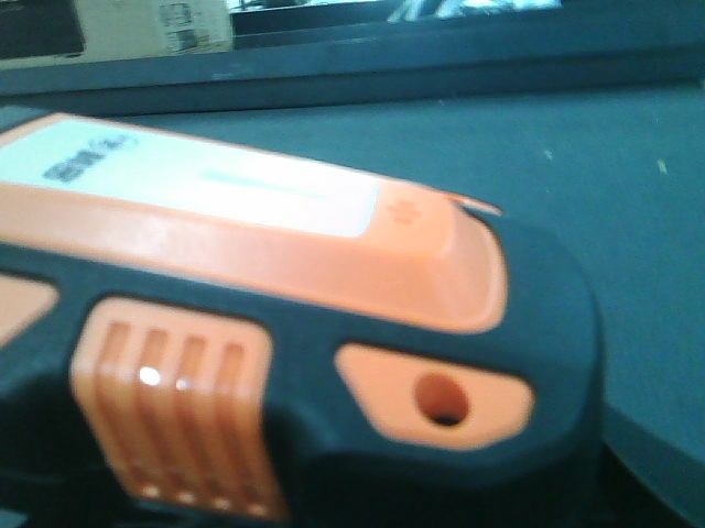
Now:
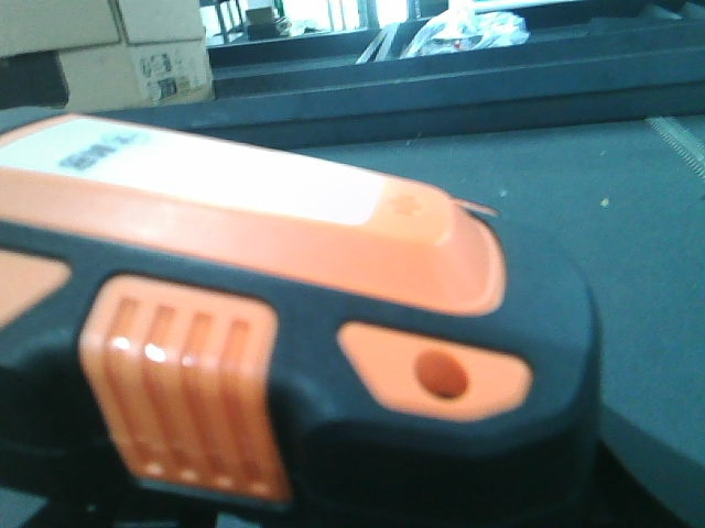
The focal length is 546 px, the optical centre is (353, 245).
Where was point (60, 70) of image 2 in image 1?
[75, 15]
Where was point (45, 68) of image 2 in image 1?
[61, 13]
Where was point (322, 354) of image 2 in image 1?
moved
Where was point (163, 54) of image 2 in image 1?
[183, 3]
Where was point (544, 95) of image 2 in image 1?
[593, 53]
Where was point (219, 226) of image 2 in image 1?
moved
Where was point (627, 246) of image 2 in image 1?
[690, 213]
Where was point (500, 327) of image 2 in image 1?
moved
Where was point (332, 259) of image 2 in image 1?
moved
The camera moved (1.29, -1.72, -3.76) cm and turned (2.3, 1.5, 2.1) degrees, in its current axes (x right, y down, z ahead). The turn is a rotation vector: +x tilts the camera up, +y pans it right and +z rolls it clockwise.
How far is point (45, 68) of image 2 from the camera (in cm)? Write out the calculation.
Match in image 1: (61, 13)
Lens distortion: small
With the camera's turn undone = (61, 13) rotated by (-2.3, -1.5, -2.1) degrees = (39, 46)
Parallax in y = 46 − 68 = -22 px
Pixels from centre = 46 − 245 = -199 px
Depth = (focal length × move down − pixels from centre × move ahead) ÷ parallax = (546 × (-1.72) − (-199) × (-3.76)) ÷ (-22) = (-939.12 − 748.24) ÷ (-22) = -1687.36 ÷ (-22) = 76.7 cm
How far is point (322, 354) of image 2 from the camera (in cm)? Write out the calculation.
Match in image 1: it moved, so can't triangulate
Estimated depth ≈ 6.2 cm
